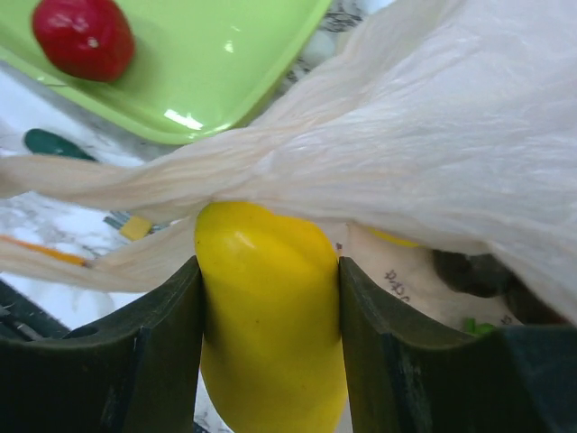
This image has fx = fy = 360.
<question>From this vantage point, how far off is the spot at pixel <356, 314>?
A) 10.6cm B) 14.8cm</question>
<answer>A</answer>
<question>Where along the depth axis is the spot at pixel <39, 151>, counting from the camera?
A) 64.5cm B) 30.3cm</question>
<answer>B</answer>
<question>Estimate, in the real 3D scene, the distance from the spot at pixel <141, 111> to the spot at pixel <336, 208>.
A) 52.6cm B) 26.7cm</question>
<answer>B</answer>
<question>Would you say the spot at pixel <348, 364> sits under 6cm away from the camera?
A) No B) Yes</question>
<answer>A</answer>
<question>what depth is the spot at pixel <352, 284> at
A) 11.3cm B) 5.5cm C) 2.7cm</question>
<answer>A</answer>
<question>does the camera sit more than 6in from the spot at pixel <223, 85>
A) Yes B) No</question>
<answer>A</answer>
